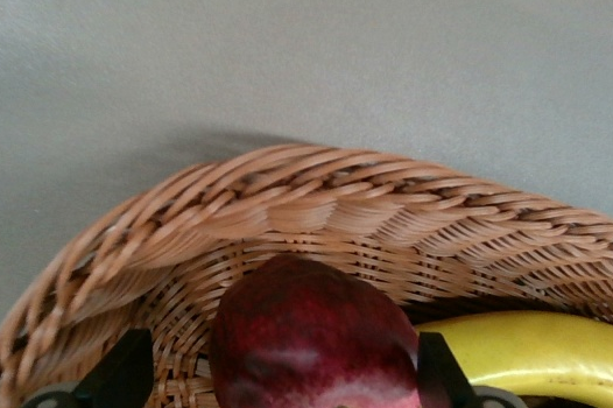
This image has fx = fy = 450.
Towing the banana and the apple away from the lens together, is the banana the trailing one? no
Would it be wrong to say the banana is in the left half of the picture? yes
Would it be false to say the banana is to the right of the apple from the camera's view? no
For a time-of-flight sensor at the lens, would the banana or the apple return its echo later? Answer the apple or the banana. the banana
